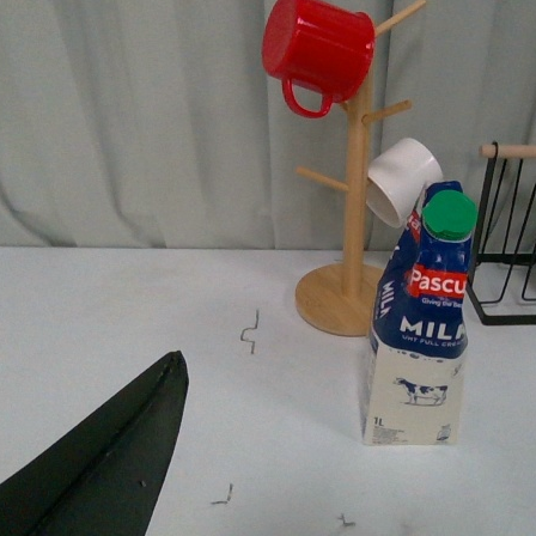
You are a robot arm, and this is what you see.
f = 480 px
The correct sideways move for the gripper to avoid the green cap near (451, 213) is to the left.
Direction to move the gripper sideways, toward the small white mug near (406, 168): right.
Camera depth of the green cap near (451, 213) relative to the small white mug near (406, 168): closer.
